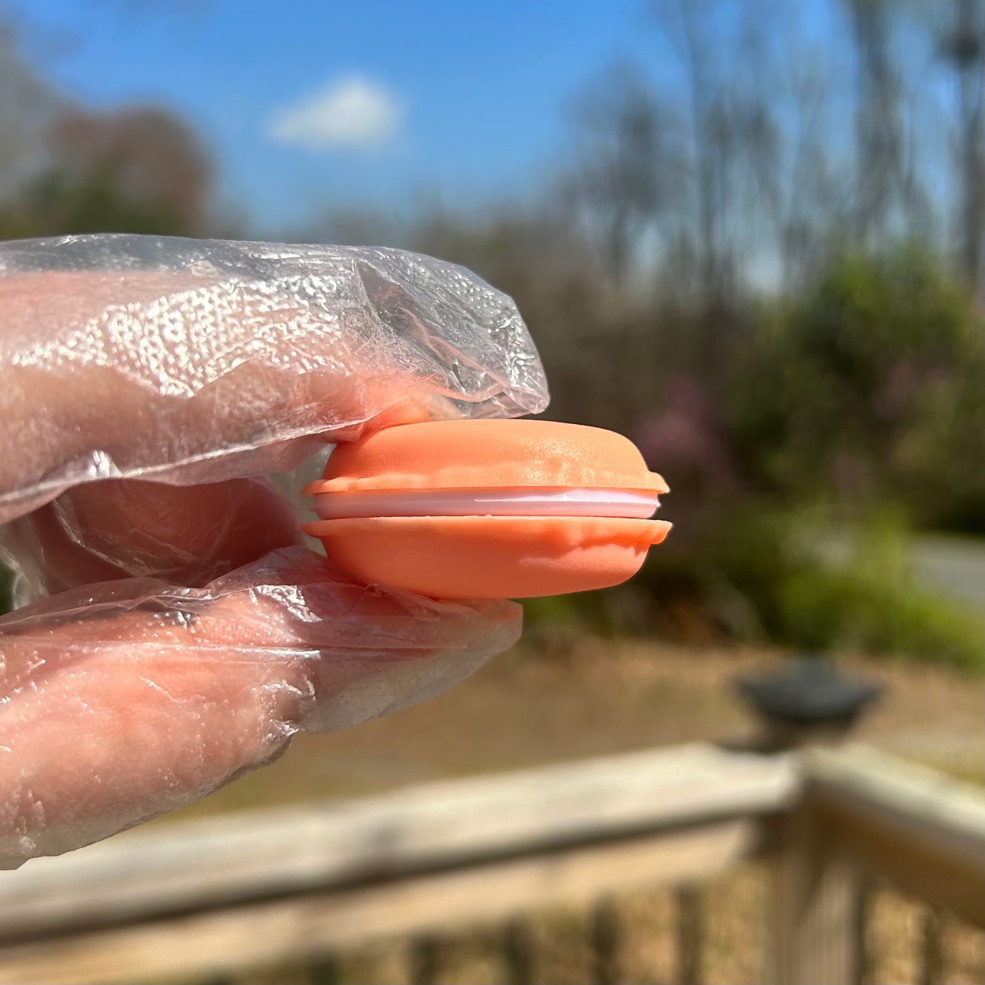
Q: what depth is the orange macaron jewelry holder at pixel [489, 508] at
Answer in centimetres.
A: 15.6
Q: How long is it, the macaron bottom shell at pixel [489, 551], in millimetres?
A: 41
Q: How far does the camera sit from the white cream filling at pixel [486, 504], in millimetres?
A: 155
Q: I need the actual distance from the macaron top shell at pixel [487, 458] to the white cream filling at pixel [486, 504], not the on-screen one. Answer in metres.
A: 0.005
